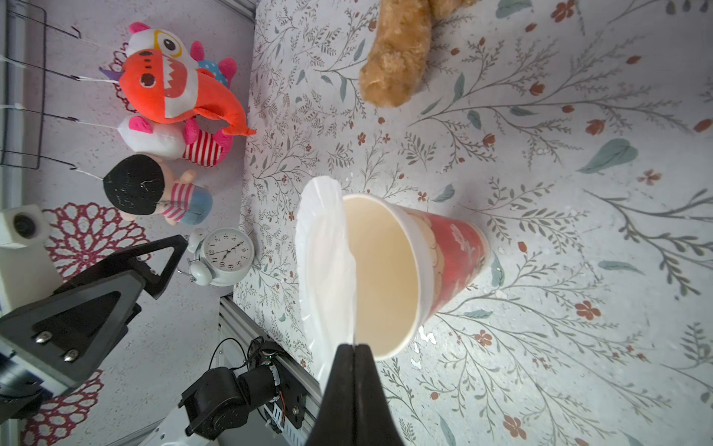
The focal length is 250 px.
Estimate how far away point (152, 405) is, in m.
0.646
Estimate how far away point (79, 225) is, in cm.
50.1
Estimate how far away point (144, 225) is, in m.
0.575
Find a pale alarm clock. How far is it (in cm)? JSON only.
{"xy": [224, 251], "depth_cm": 53.3}
